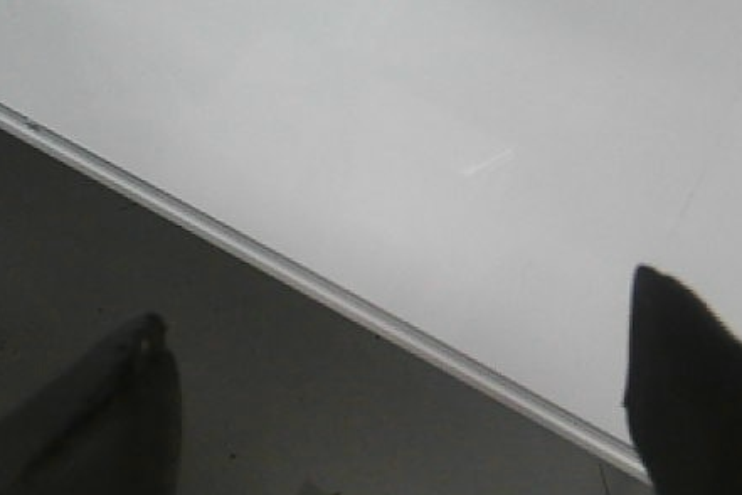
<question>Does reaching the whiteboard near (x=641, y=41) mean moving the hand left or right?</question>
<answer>Right</answer>
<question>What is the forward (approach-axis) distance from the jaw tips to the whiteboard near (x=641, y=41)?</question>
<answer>247 millimetres</answer>
